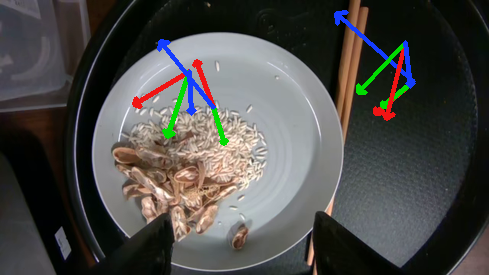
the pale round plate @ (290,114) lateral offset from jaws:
right by 37 mm
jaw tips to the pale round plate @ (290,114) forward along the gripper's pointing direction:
117 mm
